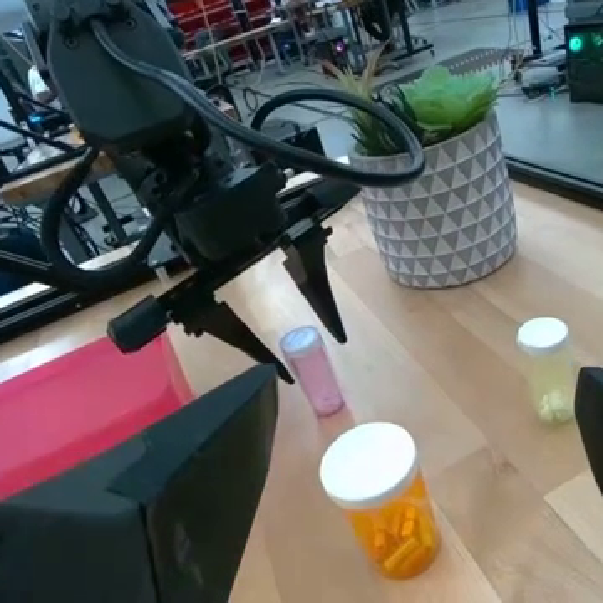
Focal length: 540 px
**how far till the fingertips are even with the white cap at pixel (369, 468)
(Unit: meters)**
0.103 m

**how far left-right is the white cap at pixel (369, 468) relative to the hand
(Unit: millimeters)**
left 15 mm

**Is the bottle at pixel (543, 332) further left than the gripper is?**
no

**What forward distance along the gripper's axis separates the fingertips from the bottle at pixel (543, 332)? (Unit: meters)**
0.175 m

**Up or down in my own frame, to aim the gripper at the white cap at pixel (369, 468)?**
down

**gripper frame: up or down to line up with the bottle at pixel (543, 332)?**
down

